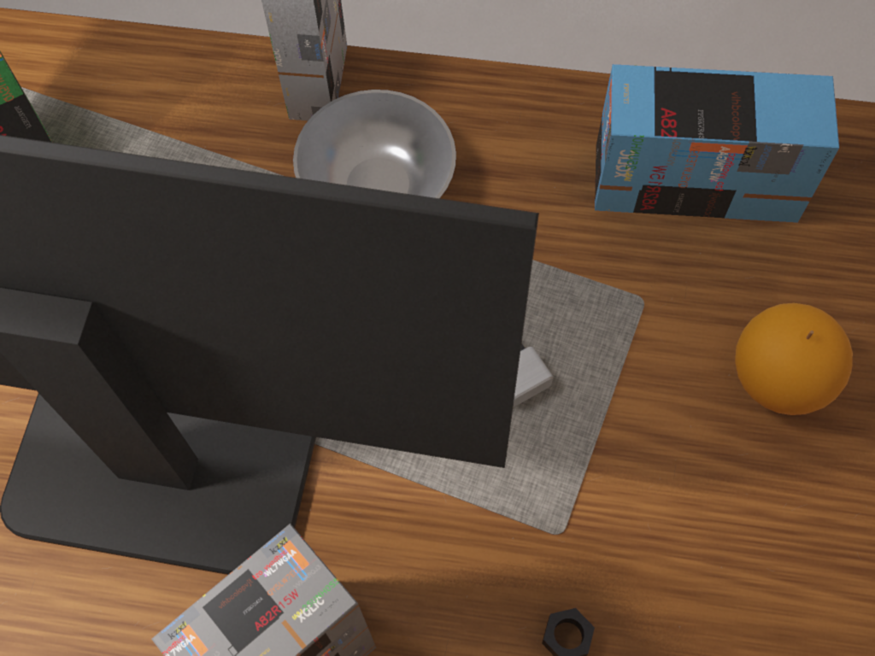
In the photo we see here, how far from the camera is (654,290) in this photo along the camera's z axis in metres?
0.906

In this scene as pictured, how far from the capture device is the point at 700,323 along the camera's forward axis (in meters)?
0.894

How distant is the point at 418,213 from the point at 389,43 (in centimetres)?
144.7

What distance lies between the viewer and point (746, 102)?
0.846 metres

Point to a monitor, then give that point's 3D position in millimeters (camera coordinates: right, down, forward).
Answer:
(237, 342), at (-110, 8, 614)

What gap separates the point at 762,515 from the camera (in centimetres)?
82.8

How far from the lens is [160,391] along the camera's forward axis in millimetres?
716

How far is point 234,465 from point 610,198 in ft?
1.216

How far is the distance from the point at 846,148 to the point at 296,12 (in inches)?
18.89

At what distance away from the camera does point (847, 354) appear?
810 mm

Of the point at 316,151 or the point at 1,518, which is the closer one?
the point at 1,518

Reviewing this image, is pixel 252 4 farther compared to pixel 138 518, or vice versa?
pixel 252 4

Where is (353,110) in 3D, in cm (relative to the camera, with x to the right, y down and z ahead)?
(-7.1, -18.4, 94.3)

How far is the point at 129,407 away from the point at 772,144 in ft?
1.636

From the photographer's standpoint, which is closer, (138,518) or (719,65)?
(138,518)

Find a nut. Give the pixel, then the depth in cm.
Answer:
[573, 619], 78.3 cm

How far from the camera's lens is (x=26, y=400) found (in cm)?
87.5

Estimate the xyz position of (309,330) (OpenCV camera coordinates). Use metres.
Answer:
(-0.067, 0.002, 0.582)

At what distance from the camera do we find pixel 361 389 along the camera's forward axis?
2.127ft
